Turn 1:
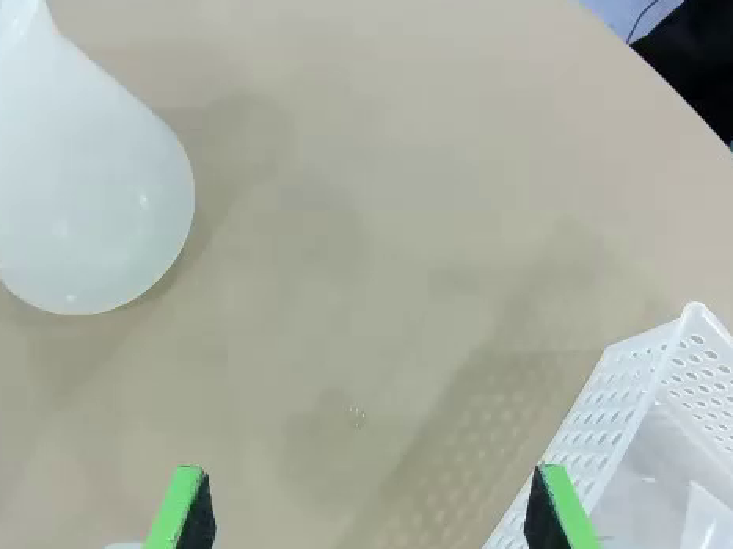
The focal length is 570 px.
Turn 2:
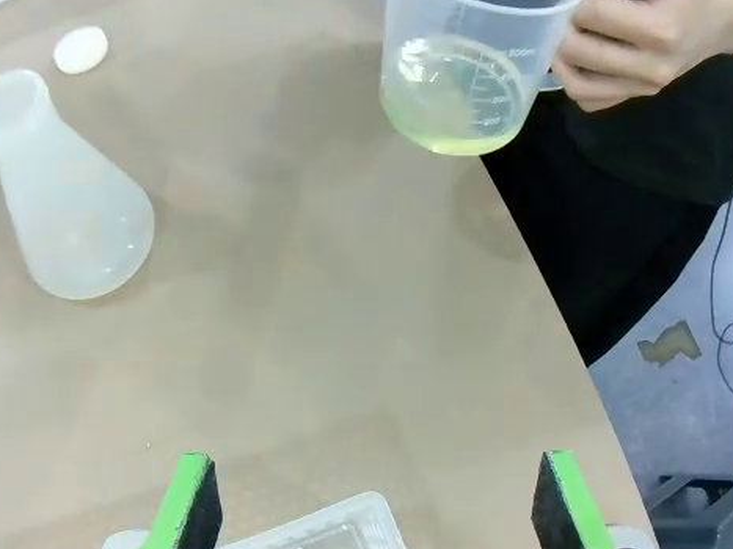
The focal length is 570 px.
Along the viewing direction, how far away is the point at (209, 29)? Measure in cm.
50.2
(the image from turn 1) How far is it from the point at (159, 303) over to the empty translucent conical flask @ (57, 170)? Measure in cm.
11.1
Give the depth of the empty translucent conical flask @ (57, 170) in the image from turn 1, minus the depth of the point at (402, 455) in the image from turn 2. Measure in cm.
-21.0
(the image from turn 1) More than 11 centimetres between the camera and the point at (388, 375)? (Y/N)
Y.
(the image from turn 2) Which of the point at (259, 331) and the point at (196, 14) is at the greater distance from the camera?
point at (196, 14)
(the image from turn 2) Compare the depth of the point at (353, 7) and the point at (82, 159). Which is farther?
point at (353, 7)
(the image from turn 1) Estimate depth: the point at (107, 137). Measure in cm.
16.9
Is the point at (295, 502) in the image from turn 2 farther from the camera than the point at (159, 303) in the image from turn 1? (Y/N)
Y.
